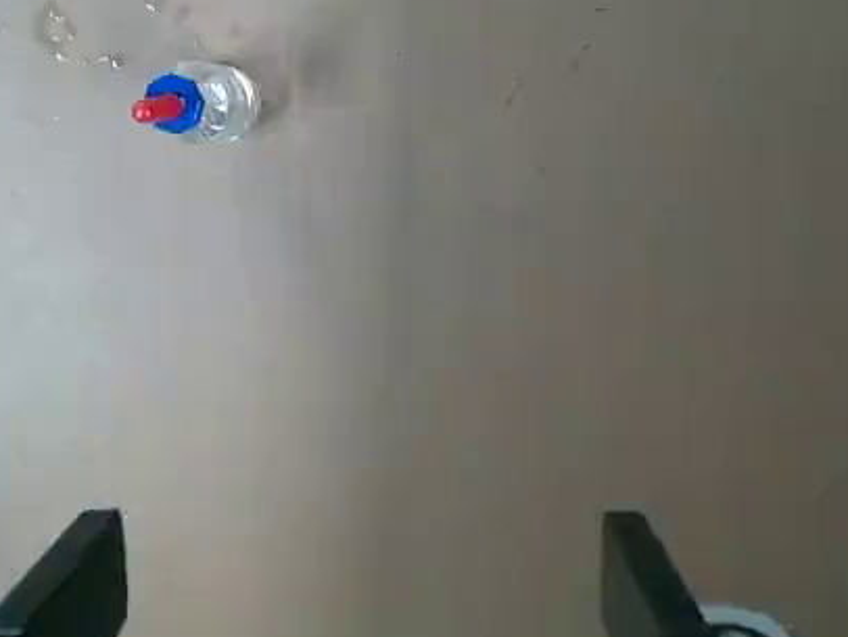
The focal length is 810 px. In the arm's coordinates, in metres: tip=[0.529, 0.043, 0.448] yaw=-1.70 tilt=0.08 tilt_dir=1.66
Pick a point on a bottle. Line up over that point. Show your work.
Bottle: at (195, 107)
Where the gripper would land: (451, 230)
Gap right in the image ≈ -0.151 m
Gap up in the image ≈ 0.089 m
Image right, in the arm's axes = (cos(yaw), sin(yaw)) = (cos(-1.70), sin(-1.70)) = (-0.129, -0.992)
Image up, in the arm's axes = (-sin(yaw), cos(yaw)) = (0.992, -0.129)
Move = gap right * image right + gap up * image up = -0.151 * (-0.129, -0.992) + 0.089 * (0.992, -0.129) = (0.108, 0.138) m
Goal = tip + move = (0.529, 0.043) + (0.108, 0.138) = (0.637, 0.181) m
Length of the move = sqrt(0.108^2 + 0.138^2) = 0.175 m
Already lined up (within 0.02 m)? 0.175 >= 0.02, so no
